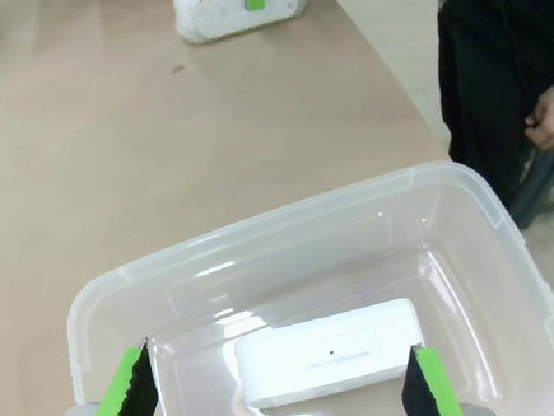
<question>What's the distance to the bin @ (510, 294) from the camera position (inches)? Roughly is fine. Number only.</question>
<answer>12</answer>
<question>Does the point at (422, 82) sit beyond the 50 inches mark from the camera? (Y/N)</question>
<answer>Y</answer>
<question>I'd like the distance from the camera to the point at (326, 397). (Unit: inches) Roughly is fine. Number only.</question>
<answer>14</answer>
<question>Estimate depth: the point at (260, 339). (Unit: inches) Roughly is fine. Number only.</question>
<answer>12</answer>
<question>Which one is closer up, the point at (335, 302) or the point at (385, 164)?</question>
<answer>point at (335, 302)</answer>
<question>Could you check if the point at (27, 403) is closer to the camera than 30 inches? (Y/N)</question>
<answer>Y</answer>
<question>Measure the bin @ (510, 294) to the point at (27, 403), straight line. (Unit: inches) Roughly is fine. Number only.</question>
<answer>17</answer>
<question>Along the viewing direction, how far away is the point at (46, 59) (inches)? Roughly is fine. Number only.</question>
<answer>25</answer>
